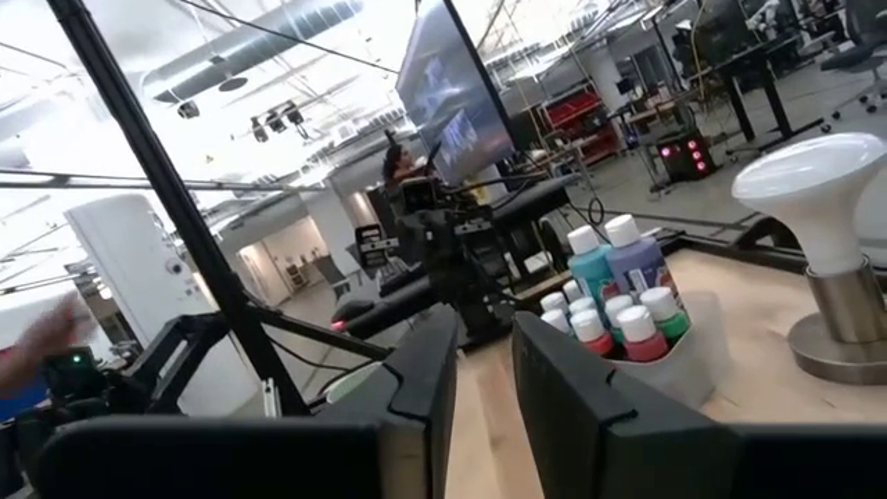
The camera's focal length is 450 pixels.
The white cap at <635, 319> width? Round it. 3 cm.
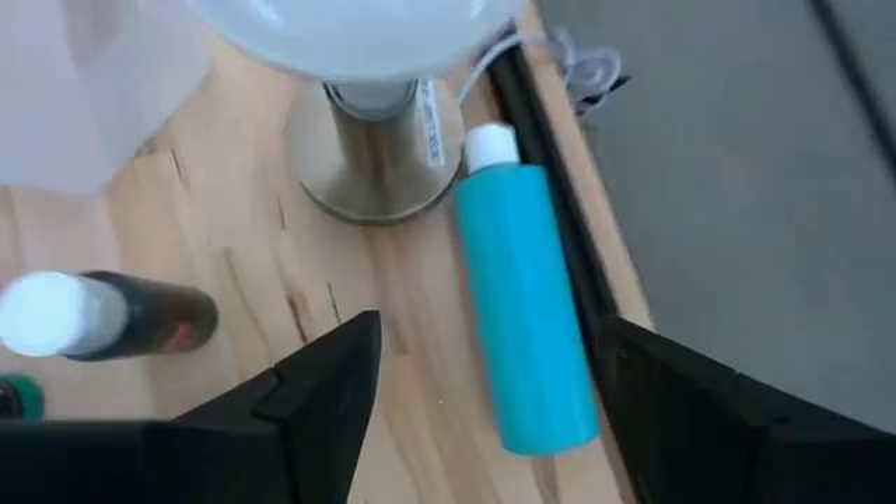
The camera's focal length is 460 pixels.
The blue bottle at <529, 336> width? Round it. 5 cm.
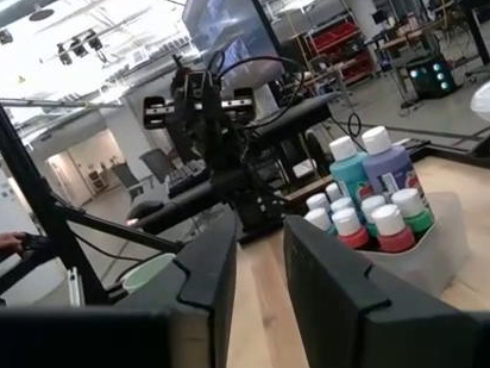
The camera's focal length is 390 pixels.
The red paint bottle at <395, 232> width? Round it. 3 cm.
